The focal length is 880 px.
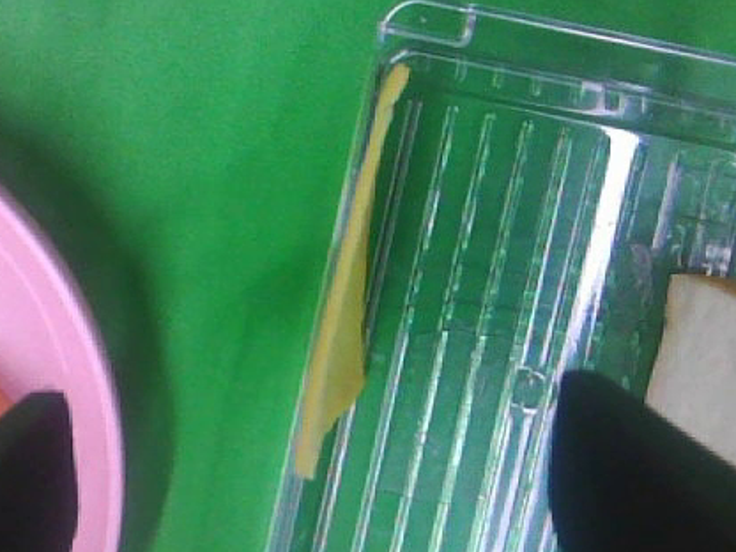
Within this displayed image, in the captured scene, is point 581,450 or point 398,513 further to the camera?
point 398,513

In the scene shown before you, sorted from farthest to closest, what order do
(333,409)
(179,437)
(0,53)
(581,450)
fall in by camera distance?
(179,437) → (0,53) → (333,409) → (581,450)

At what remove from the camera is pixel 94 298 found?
0.821 feet

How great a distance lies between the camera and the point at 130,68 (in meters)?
0.24

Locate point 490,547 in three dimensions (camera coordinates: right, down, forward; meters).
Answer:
(0.036, 0.079, 0.271)

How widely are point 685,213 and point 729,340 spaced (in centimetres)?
4.5

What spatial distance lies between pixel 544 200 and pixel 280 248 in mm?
77

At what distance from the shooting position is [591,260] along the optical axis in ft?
0.86

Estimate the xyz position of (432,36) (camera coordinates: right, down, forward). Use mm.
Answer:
(15, -57, 207)

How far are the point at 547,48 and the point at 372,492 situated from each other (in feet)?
0.45

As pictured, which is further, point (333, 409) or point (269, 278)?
point (269, 278)

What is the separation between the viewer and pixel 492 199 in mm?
257

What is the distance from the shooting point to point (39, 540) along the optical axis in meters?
0.10

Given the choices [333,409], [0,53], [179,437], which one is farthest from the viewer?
[179,437]

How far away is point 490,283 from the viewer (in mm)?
260

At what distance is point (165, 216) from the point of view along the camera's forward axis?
0.25m

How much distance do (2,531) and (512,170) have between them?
19.0 centimetres

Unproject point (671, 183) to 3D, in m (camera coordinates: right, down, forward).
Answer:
(0.086, -0.027, 0.261)

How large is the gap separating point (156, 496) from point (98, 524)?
0.091 feet

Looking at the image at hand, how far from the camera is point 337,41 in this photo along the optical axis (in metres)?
0.24

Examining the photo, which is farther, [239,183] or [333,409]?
[239,183]

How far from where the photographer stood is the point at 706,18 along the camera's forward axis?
10.04 inches
